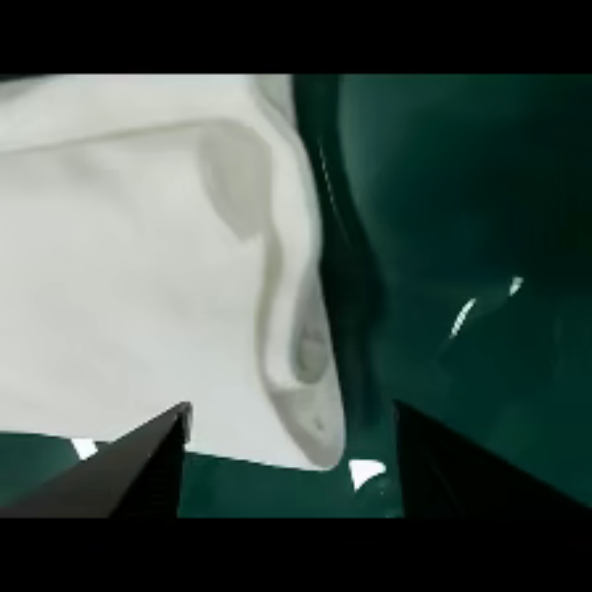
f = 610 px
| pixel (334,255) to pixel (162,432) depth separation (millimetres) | 74 |
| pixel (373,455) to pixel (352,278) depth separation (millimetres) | 38 |
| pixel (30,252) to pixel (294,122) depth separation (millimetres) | 72 |
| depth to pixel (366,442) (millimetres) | 258 |
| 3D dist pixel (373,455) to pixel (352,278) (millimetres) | 84 |
